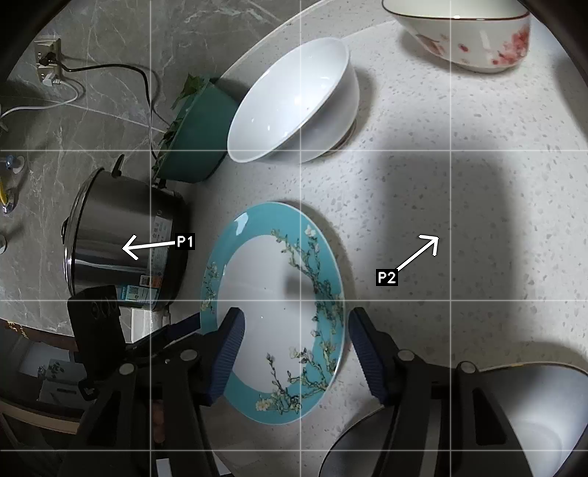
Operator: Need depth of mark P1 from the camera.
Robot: Its depth is about 24.8 centimeters.
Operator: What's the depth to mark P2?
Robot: Roughly 9.5 centimeters from the viewpoint.
